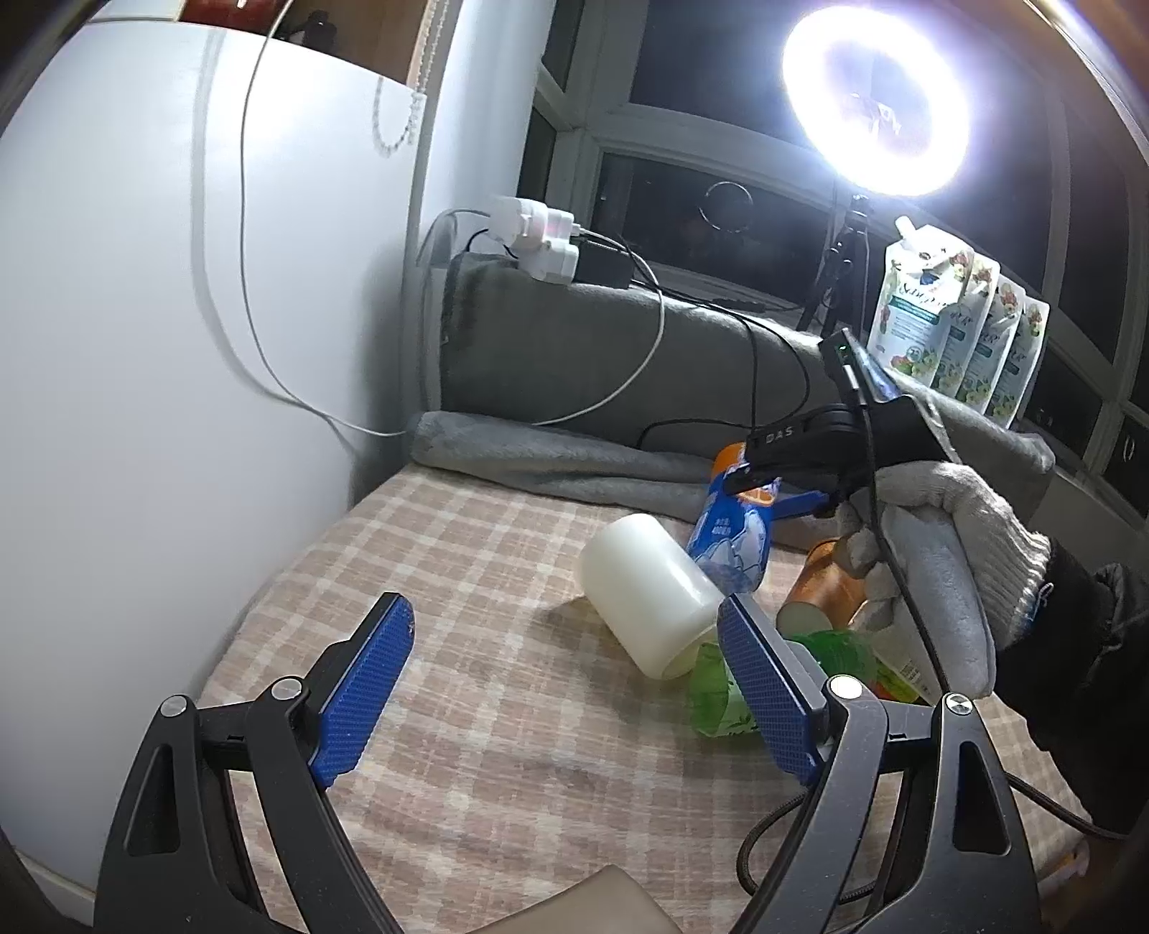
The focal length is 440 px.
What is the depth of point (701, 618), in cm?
23.9
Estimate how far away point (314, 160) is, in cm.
22.9
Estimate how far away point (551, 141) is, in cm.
86.4
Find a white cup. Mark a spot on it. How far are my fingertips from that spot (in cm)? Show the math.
Where the fingertips would meet: pixel (565, 593), depth ≈ 13.1 cm
White cup: pixel (644, 585), depth ≈ 26.1 cm
Forward = object depth - fingertip depth = 26.1 - 13.1 = 13.0 cm
Right of the fingertips ≈ 4.8 cm
Down from the fingertips ≈ 3.0 cm
Distance = sqrt(forward^2 + right^2 + down^2) = sqrt(13.0^2 + 4.8^2 + 3.0^2) = 14.2 cm
